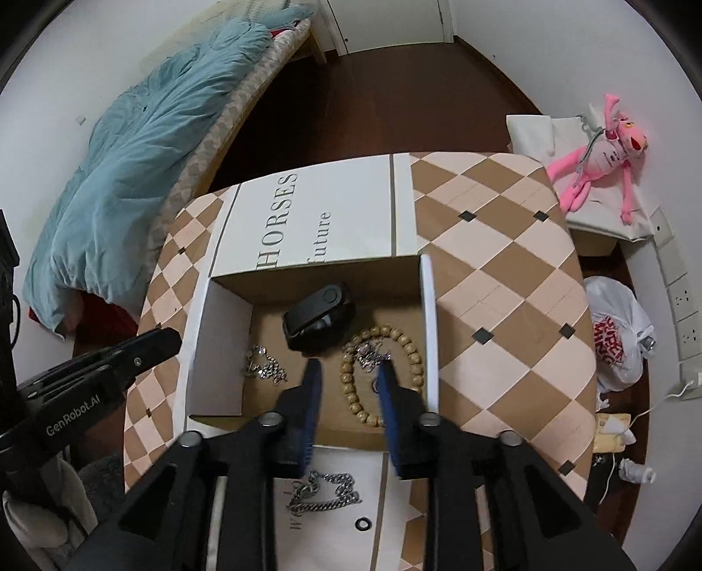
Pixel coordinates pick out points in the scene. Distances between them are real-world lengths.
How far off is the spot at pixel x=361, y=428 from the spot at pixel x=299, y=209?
roughly 24.4 cm

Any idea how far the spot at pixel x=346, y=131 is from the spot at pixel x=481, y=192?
roughly 100.8 cm

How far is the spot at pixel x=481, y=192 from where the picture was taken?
It's 24.7 cm away.

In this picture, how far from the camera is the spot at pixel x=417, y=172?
Depth: 27.8 cm.

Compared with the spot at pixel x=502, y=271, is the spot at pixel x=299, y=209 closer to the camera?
no

